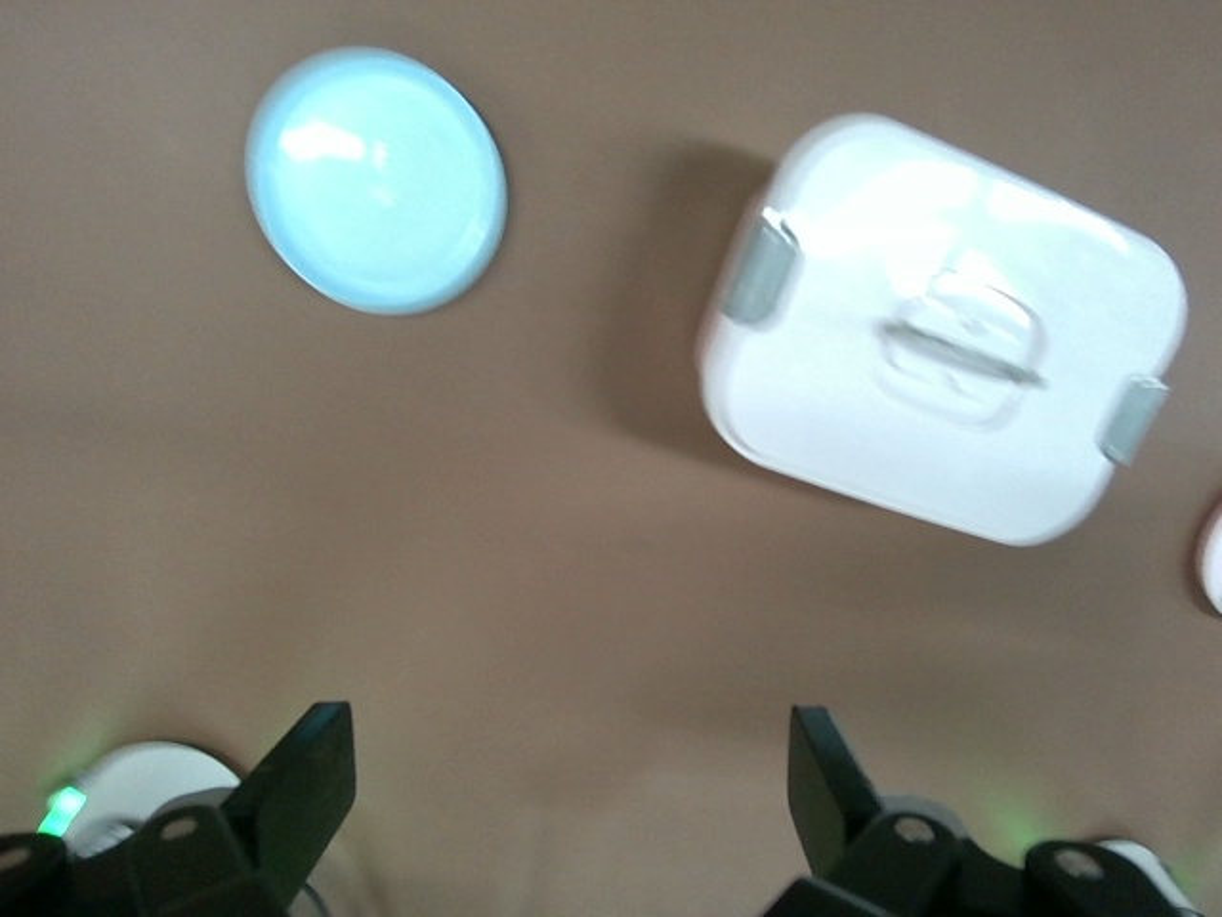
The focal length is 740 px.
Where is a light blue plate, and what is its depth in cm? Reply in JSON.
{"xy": [375, 172], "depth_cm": 57.3}
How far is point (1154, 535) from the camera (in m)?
0.771
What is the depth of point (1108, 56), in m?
0.629
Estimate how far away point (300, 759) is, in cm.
12.6
